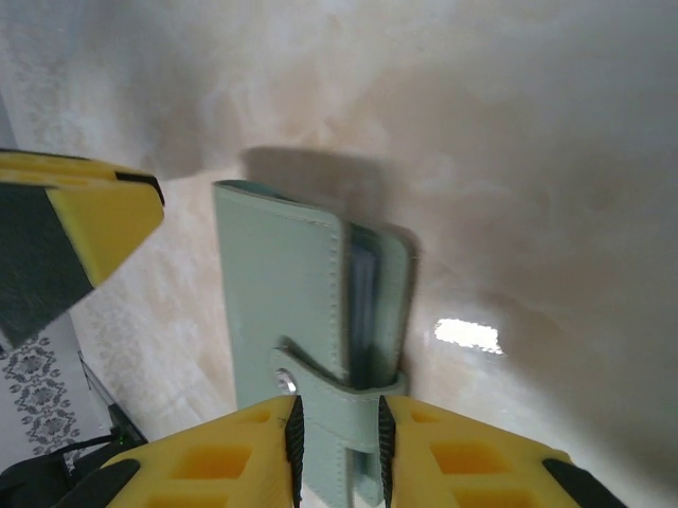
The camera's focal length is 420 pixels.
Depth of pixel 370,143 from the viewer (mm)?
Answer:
109 mm.
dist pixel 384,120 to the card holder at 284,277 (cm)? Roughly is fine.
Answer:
5 cm.
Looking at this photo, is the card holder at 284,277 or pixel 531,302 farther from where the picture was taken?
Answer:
The card holder at 284,277.
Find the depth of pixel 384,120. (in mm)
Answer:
104 mm.
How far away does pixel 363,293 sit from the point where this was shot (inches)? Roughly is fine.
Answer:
4 in.
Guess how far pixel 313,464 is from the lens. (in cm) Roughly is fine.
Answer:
14 cm.
